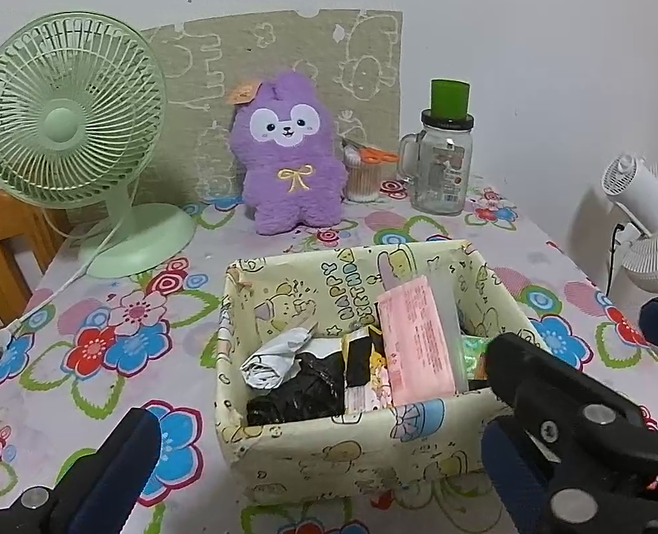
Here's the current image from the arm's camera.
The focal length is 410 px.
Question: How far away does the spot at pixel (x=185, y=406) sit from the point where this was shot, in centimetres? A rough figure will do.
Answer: 30 cm.

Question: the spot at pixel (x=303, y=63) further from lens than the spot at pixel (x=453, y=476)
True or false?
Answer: True.

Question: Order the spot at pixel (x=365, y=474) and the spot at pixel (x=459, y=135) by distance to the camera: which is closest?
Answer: The spot at pixel (x=365, y=474).

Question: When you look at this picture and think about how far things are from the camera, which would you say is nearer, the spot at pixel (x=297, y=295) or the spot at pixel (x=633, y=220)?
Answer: The spot at pixel (x=297, y=295).

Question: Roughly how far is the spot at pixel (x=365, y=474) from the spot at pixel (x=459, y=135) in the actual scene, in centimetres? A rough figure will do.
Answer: 43 cm.

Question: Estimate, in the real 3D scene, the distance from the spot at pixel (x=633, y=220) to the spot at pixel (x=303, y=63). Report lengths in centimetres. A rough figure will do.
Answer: 65 cm.

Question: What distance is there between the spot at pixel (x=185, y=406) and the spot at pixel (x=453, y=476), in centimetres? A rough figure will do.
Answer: 22 cm.

